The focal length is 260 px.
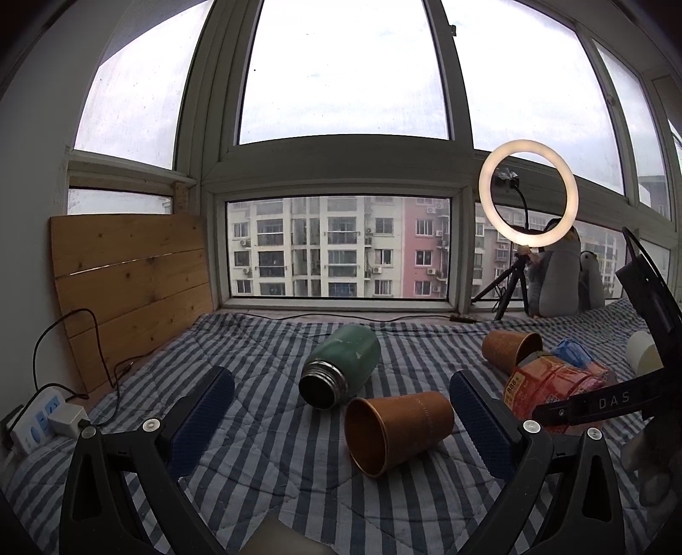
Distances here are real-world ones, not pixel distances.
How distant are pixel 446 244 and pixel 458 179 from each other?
0.605ft

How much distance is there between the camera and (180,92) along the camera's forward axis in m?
0.483

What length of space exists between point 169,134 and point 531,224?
1.028 meters

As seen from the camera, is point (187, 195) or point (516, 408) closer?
point (516, 408)

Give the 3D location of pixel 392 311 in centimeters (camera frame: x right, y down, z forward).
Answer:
(13.1, 5.1, 67.4)

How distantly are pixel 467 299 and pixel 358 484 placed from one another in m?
0.585

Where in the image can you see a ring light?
(528, 195)

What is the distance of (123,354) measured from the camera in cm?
33.4

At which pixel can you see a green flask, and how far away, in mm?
(341, 367), 274 mm

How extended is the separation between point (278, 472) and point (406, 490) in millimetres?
110

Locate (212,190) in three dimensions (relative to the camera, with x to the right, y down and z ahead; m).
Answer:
(-0.356, -0.277, 0.621)

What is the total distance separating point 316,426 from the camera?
251 millimetres

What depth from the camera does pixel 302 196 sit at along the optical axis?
25.99 inches

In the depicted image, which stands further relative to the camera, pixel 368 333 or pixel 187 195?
pixel 187 195

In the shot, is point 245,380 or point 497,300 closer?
point 245,380

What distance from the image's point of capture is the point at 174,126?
50.4 centimetres

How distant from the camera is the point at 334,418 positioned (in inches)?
10.45

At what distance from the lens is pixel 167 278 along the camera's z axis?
1.582 feet

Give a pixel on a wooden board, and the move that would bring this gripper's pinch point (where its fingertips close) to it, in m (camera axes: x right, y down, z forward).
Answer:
(128, 281), offset (-0.390, -0.052, 0.229)

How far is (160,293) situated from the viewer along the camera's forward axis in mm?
456

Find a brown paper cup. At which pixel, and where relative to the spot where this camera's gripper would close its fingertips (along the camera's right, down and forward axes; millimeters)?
(397, 427), offset (41, 67, 44)
